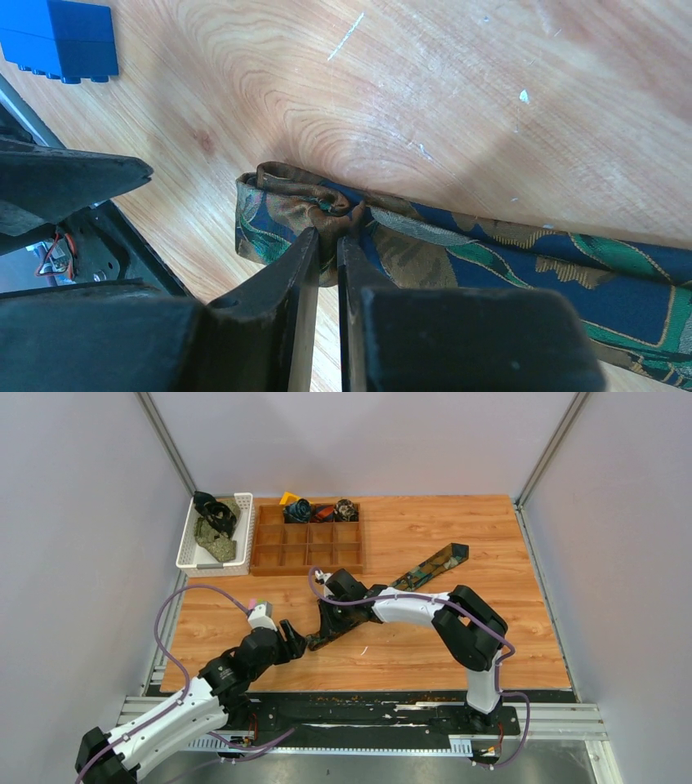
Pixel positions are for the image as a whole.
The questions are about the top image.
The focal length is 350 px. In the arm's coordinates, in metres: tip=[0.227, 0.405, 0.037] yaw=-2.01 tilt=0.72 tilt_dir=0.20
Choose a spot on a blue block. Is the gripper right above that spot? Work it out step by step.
Blue block: at (61, 37)
Where the gripper would land: (351, 219)
Error right in the picture ≈ -0.159 m
Error up in the picture ≈ 0.088 m
Picture right, in the arm's axes = (cos(yaw), sin(yaw)) = (cos(-2.01), sin(-2.01)) = (-0.425, -0.905)
Picture up, in the arm's axes = (-sin(yaw), cos(yaw)) = (0.905, -0.425)
Move = error right · picture right + error up · picture up = -0.159 · (-0.425, -0.905) + 0.088 · (0.905, -0.425) = (0.147, 0.106) m
Goal = tip + move = (0.227, 0.405) + (0.147, 0.106) = (0.374, 0.511) m
Length of the move = √(0.147² + 0.106²) = 0.181 m
Lined up (within 0.02 m)? 0.181 ≥ 0.02, so no
